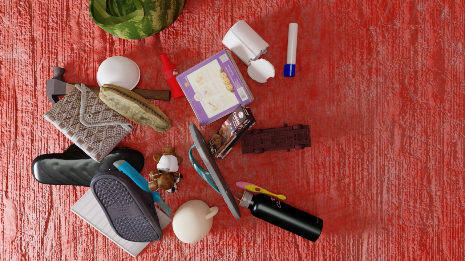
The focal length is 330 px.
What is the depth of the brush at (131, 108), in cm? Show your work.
Edge pixels: (100, 88), (170, 127)
Actual span across the line of sight ≈ 20.3 cm
Span in pixels = √((170 - 100)² + (127 - 88)²) = 80 px
Distance from the camera = focal length × actual span / span in pixels = 330 × 20.3 / 80 = 83.7 cm
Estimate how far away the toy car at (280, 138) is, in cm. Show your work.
Edge pixels: (241, 141), (310, 135)
Actual span across the line of sight ≈ 17.5 cm
Span in pixels = √((310 - 241)² + (141 - 135)²) = 69 px
Distance from the camera = focal length × actual span / span in pixels = 330 × 17.5 / 69 = 83.7 cm
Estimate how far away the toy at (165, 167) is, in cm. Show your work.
Edge pixels: (169, 146), (169, 192)
Actual span across the line of sight ≈ 11.9 cm
Span in pixels = 192 - 146 = 46 px
Distance from the camera = focal length × actual span / span in pixels = 330 × 11.9 / 46 = 85.4 cm
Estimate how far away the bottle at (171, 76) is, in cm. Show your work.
Edge pixels: (163, 53), (180, 98)
Actual span across the line of sight ≈ 12.3 cm
Span in pixels = √((180 - 163)² + (98 - 53)²) = 48 px
Distance from the camera = focal length × actual span / span in pixels = 330 × 12.3 / 48 = 84.6 cm
